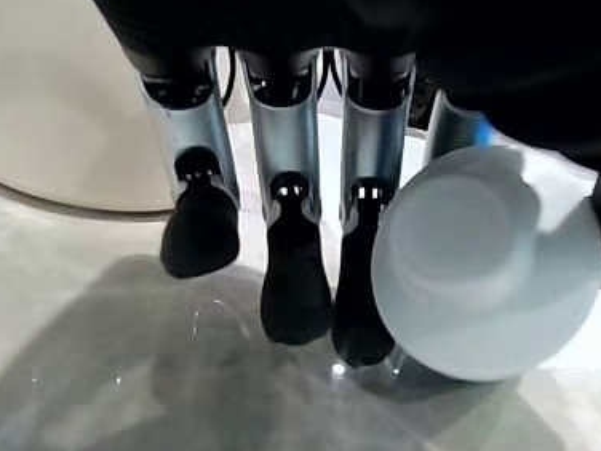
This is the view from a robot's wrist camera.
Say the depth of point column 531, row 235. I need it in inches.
Approx. 3.8 in
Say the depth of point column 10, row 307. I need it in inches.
Approx. 5.0 in
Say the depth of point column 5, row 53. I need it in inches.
Approx. 6.6 in
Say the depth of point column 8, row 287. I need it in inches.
Approx. 5.2 in
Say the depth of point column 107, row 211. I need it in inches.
Approx. 7.4 in
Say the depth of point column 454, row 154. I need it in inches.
Approx. 3.8 in
